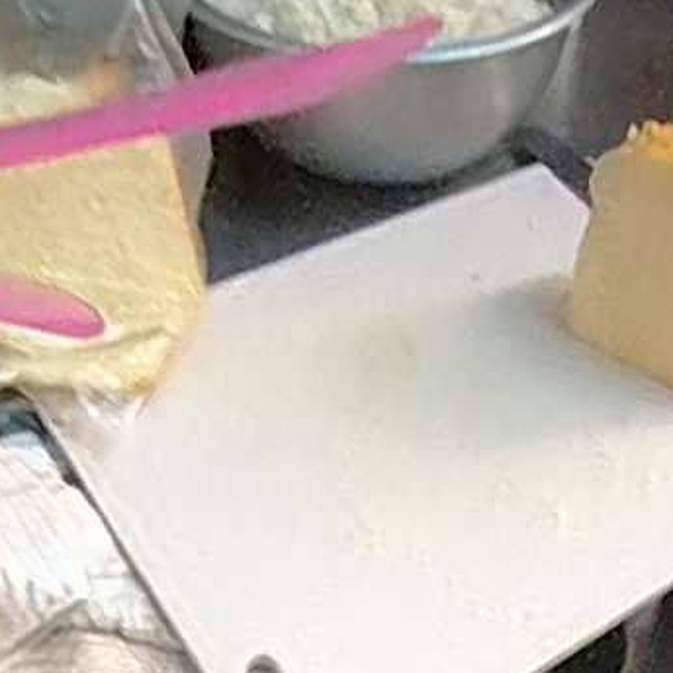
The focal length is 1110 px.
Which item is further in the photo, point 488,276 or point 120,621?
point 488,276

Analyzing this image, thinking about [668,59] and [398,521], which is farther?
[668,59]

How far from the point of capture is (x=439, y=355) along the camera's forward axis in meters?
0.54

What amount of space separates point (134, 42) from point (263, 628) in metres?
0.26

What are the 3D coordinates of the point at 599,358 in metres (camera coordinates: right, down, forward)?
(0.128, 0.011, 0.533)

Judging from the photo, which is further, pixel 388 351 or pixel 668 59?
pixel 668 59

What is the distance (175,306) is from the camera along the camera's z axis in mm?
505

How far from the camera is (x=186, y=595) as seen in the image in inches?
17.07

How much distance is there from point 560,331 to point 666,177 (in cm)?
11.1

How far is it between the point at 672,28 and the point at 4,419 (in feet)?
1.57

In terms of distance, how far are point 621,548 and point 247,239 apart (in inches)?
10.03

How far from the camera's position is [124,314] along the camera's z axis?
19.61 inches

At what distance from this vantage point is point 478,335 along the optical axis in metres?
0.55

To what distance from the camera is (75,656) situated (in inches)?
16.45

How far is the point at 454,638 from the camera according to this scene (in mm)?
422

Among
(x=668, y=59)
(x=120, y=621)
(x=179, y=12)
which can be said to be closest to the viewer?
(x=120, y=621)

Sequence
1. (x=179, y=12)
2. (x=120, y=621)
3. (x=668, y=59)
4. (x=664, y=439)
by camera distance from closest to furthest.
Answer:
(x=120, y=621) < (x=664, y=439) < (x=179, y=12) < (x=668, y=59)

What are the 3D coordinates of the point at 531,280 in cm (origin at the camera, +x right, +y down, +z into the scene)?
(10.2, -2.9, 57.2)

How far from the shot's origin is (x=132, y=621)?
42.8 cm

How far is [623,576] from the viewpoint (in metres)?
0.45

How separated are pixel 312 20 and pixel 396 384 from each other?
18.4 cm

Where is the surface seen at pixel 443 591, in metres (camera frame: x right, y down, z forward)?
(0.043, 0.102, 0.438)

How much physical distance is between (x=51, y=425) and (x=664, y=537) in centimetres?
27.1
